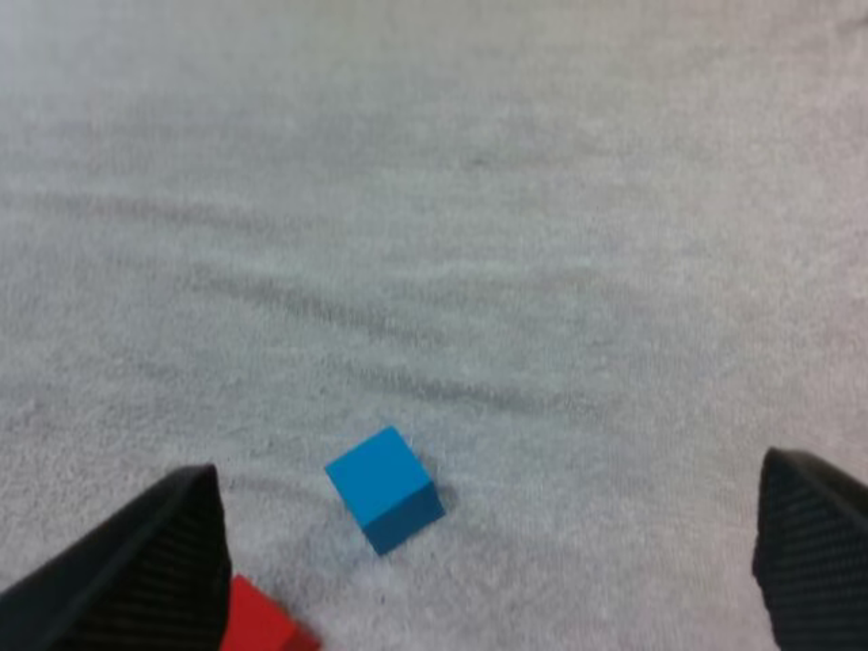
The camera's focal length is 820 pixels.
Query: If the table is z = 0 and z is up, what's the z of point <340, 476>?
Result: 0.035 m
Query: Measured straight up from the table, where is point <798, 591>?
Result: 0.266 m
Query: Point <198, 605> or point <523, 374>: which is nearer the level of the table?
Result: point <523, 374>
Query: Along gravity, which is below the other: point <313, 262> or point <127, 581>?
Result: point <313, 262>
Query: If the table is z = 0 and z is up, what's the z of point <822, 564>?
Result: 0.274 m
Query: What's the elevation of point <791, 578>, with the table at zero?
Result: 0.265 m
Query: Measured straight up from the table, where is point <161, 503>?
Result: 0.287 m
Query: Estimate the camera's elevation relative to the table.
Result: 0.370 m
